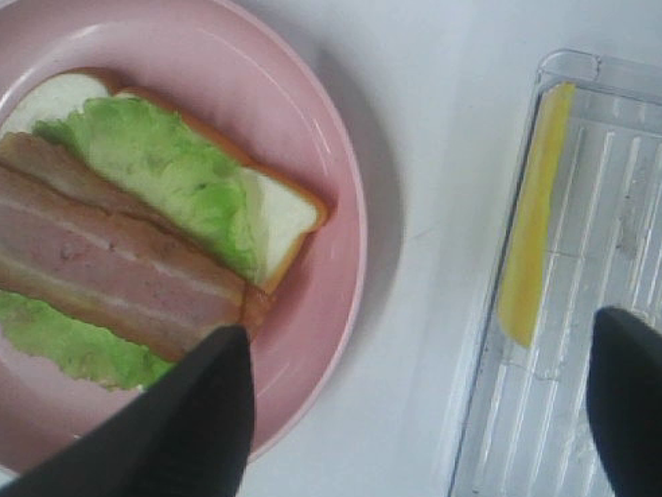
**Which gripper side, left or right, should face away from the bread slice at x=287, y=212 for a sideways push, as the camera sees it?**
right

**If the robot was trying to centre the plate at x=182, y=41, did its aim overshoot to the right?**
yes

